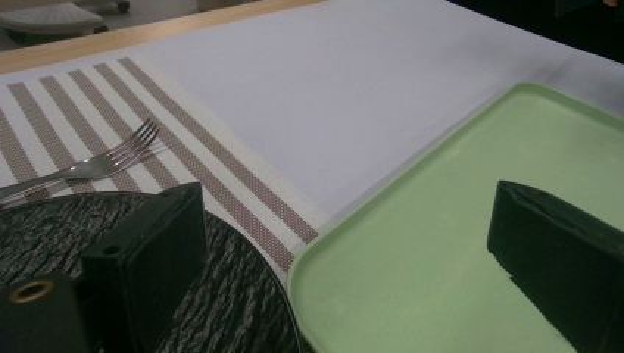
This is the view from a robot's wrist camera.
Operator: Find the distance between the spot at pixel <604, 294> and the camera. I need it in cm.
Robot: Maybe 6 cm.
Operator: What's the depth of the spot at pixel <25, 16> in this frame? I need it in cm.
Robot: The depth is 137 cm.
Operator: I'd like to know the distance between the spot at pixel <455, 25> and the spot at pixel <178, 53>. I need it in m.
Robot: Straight line: 0.42 m.
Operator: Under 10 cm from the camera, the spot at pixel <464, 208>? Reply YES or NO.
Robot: NO
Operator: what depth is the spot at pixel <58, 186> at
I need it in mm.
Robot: 207 mm.
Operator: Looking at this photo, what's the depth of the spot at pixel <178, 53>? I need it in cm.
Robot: Roughly 35 cm from the viewpoint.
